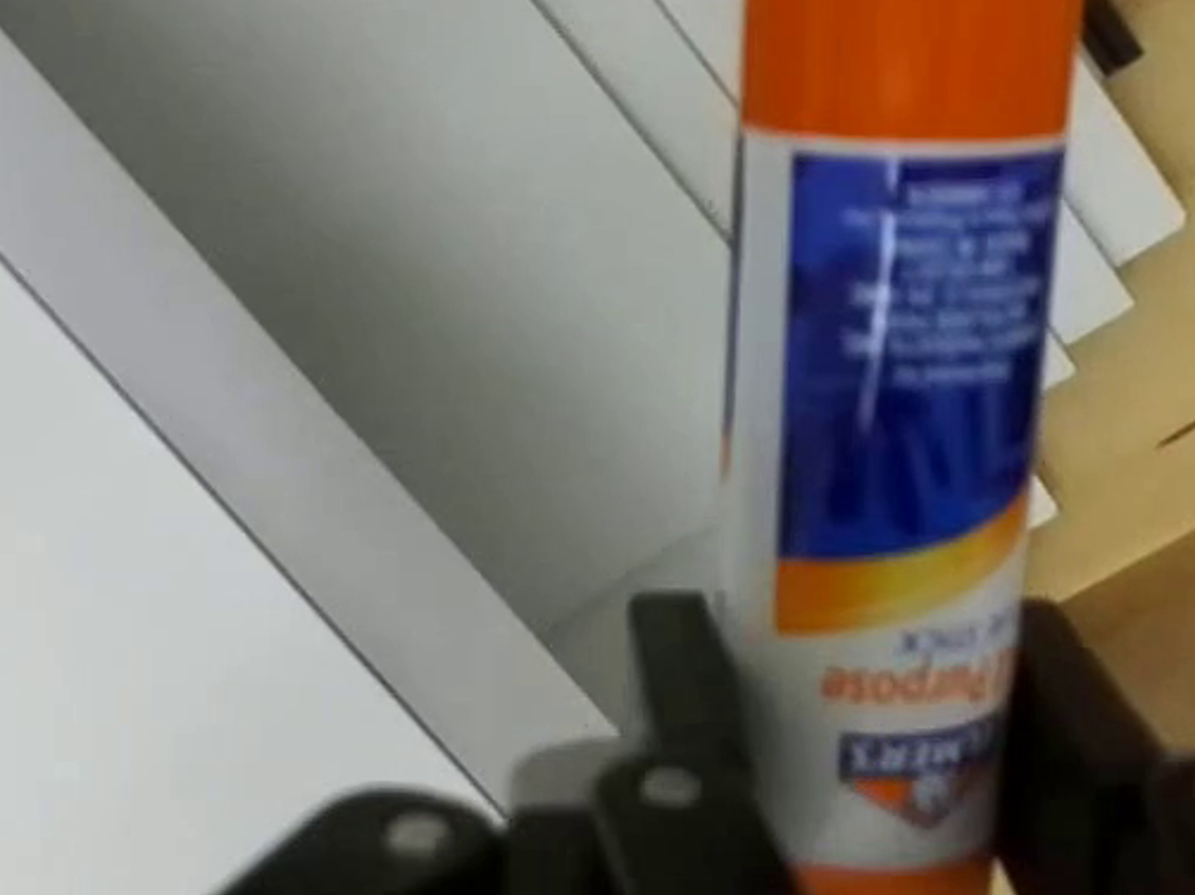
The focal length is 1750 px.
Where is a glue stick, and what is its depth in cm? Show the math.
Location: (898, 372)
Edge pixels: (722, 484), (1031, 497)
Size in the image = sqrt((1031 - 722)**2 + (497 - 484)**2) = 309 px
Physical size ~ 2.5 cm
Distance = focal length * physical size / size in the image = 1750 * 2.5 / 309 = 14.2 cm
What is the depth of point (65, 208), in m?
0.256
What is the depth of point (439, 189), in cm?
35.3
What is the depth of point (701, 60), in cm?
33.5
